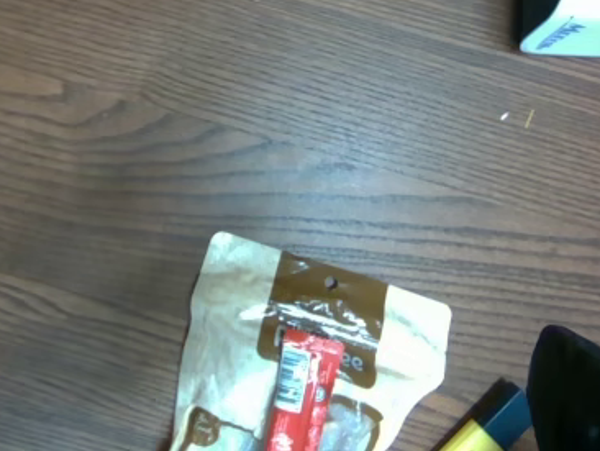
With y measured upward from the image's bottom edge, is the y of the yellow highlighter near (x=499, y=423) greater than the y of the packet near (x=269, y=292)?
no
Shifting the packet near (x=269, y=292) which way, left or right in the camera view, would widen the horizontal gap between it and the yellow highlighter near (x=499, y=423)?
left
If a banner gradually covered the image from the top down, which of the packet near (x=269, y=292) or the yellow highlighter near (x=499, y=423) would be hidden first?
the packet
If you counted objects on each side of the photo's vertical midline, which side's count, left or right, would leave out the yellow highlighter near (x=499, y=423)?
left
